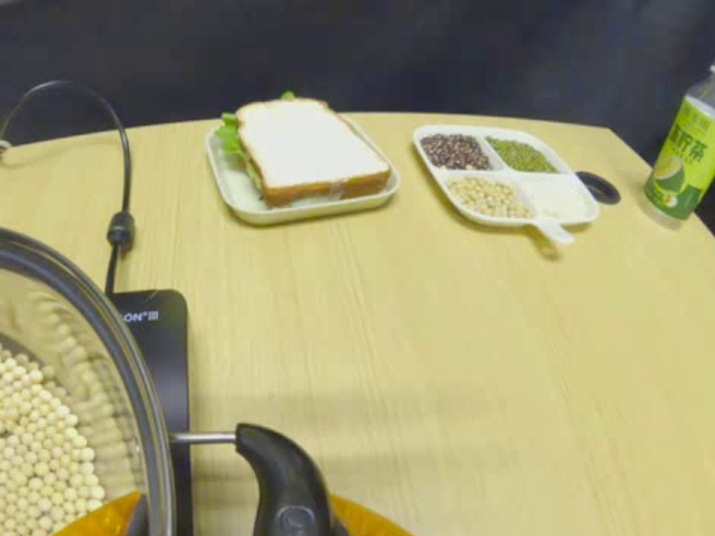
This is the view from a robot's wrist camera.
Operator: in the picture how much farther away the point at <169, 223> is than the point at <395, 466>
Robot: Approximately 0.118 m.
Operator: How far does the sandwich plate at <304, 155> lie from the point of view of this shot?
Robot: Approximately 0.386 m.
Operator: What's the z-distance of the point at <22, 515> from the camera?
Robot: Approximately 0.134 m.
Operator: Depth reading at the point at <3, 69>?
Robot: Approximately 0.419 m.
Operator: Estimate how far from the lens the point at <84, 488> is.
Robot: Approximately 0.150 m.
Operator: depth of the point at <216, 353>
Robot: Approximately 0.285 m.
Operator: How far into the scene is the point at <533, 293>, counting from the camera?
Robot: Approximately 0.360 m.
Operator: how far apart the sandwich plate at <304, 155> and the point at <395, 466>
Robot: Approximately 0.271 m.
